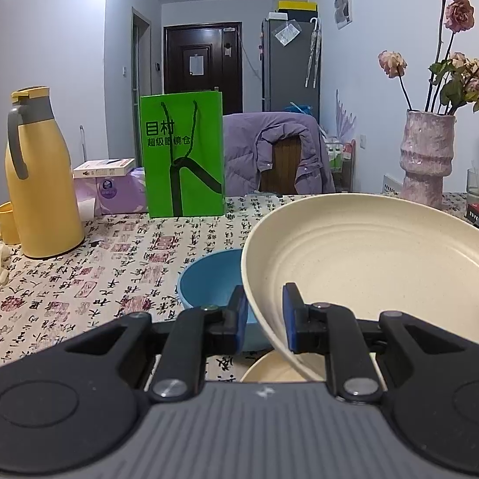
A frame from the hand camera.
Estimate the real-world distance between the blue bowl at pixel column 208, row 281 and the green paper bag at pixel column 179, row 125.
40.5 centimetres
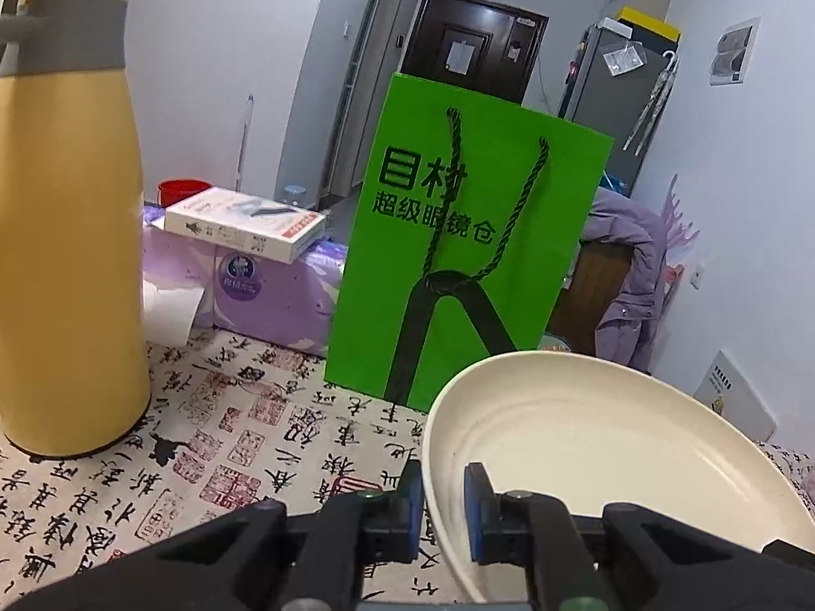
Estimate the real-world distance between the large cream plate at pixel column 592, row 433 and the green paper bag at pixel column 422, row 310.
20.6 centimetres
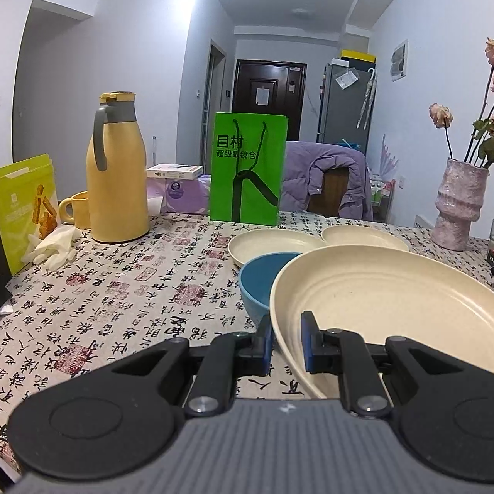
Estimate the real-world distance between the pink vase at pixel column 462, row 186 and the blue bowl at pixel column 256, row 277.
60.3 centimetres
